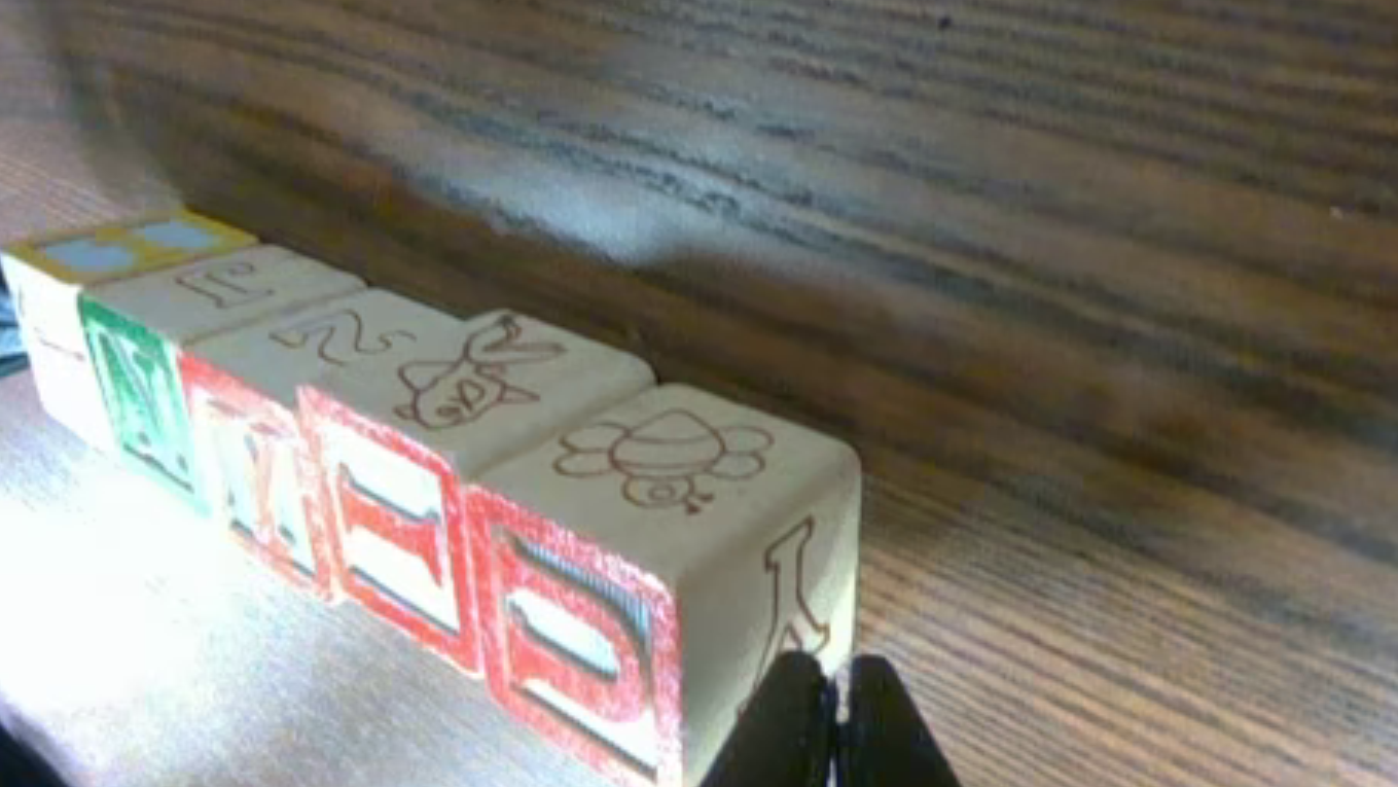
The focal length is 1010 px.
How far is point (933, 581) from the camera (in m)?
0.112
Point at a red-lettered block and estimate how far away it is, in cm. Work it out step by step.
Position in the image: (242, 371)
Edge pixels: (234, 532), (334, 300)
Size in pixels = √((334 − 234)² + (532 − 300)²) = 253 px
Actual size ≈ 3.5 cm
Depth = focal length × actual size ÷ size in pixels = 1010 × 3.5 ÷ 253 = 14.0 cm
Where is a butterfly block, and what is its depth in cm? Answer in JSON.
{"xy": [661, 526], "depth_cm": 9.8}
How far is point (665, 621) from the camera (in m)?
0.093
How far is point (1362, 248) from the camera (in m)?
0.078
